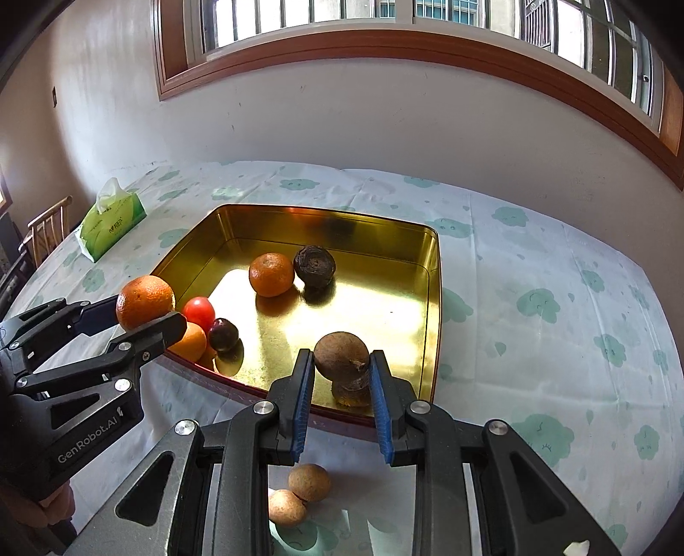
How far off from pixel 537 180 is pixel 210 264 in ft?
1.989

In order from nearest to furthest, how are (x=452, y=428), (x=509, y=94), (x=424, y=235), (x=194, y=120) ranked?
1. (x=452, y=428)
2. (x=424, y=235)
3. (x=509, y=94)
4. (x=194, y=120)

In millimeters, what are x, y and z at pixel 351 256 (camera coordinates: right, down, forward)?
(11, -35, 273)

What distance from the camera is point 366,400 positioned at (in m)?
0.164

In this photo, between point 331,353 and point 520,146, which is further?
point 520,146

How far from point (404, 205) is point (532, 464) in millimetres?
349

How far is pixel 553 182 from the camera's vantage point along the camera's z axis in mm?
384

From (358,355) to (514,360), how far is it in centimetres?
15.9

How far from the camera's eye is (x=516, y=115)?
0.337 meters

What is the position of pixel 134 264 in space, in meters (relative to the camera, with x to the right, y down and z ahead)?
(-0.284, -0.036, 0.280)

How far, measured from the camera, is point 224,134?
60.9 centimetres

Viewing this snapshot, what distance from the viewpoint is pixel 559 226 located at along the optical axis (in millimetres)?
324

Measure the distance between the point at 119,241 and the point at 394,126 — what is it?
0.566m

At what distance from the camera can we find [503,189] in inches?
17.82

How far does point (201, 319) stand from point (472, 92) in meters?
0.561

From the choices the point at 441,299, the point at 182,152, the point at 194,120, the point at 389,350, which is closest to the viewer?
the point at 441,299

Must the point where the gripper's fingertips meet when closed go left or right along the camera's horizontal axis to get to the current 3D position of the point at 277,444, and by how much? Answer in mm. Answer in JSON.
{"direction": "left", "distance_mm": 20}

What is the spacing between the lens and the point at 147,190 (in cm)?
47.1

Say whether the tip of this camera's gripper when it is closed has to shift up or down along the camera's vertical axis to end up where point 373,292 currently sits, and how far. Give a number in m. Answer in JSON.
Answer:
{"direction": "up", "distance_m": 0.035}

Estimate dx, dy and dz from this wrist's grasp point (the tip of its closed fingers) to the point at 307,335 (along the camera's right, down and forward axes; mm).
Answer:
(-29, 0, 79)

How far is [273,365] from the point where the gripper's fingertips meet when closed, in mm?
83

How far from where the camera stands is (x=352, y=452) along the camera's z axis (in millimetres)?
145

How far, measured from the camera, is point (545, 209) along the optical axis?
1.411 feet

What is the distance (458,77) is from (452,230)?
336 millimetres

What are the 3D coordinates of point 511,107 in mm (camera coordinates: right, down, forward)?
(326, -348, 331)

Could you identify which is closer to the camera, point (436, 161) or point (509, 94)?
point (509, 94)

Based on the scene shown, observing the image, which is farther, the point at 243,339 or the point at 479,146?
the point at 479,146
